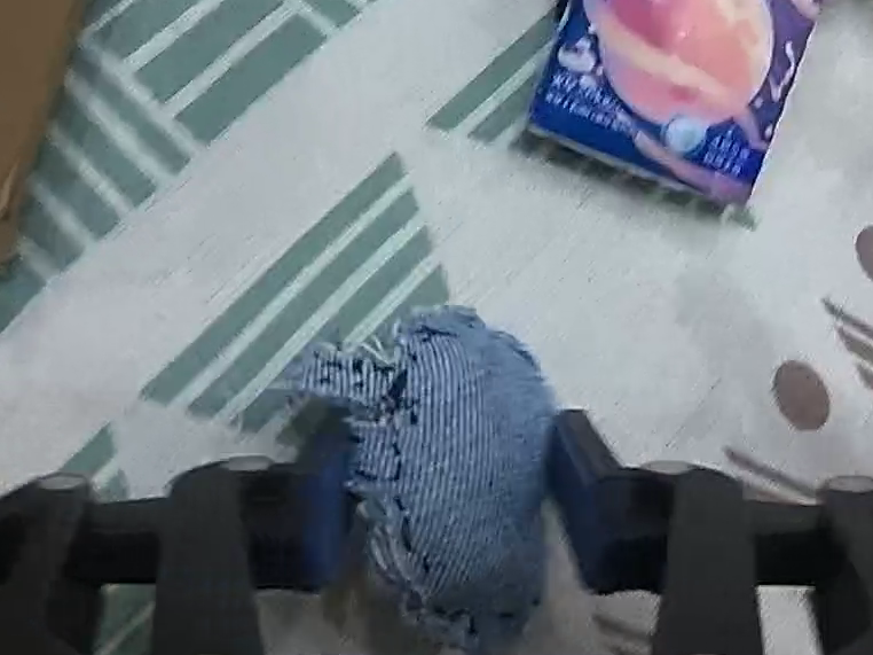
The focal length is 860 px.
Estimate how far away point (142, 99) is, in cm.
17.7
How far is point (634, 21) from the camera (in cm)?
16.7
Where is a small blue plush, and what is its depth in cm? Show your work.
Location: (451, 411)
Endpoints: (390, 334), (528, 616)
Size in pixels = √((528 − 390)² + (616 − 334)²) = 314 px
Actual size ≈ 5.3 cm
Depth = focal length × actual size / size in pixels = 860 × 5.3 / 314 = 14.5 cm
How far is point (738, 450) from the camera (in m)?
0.172
